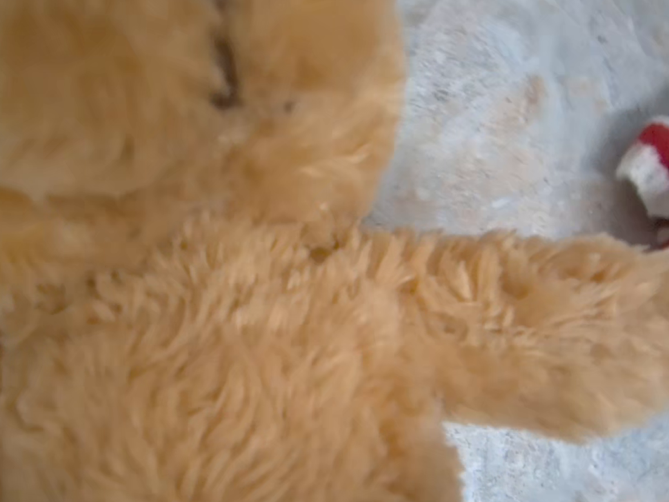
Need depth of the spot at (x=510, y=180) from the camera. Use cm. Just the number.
21.0

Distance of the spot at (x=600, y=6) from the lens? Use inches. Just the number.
9.9

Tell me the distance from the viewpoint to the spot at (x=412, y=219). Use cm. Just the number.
18.6

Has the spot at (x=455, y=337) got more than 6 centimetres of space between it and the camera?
yes

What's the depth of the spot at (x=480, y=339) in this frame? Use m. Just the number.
0.095

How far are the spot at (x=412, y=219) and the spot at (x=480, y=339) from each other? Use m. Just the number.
0.095

